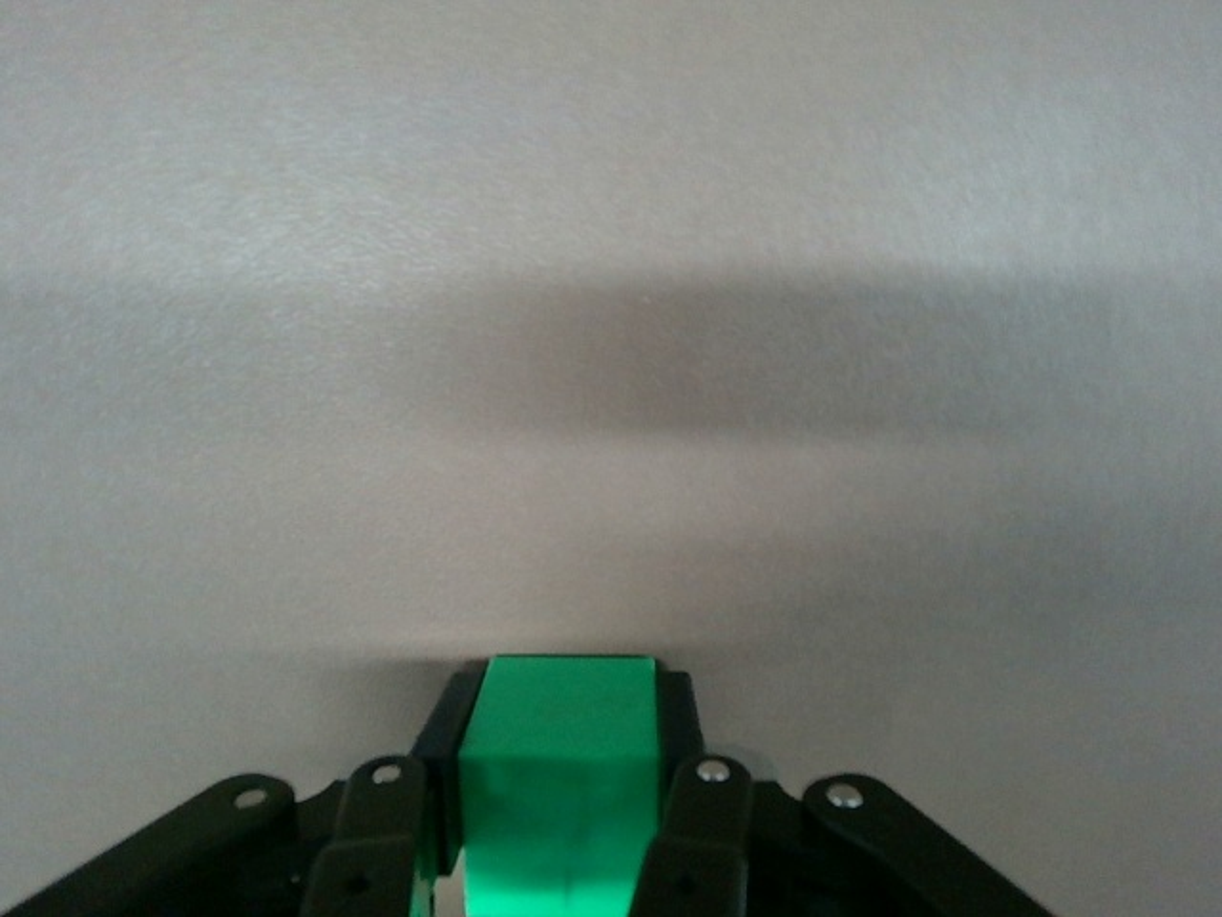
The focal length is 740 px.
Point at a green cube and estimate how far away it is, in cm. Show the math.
Pixel: (558, 759)
Edges: (461, 787), (657, 787)
Span in pixels = 657 - 461 = 196 px
Physical span ≈ 3.3 cm
Depth = focal length * physical span / span in pixels = 740 * 3.3 / 196 = 12.5 cm
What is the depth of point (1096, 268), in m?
0.14
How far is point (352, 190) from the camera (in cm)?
13.4
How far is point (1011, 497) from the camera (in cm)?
14.9
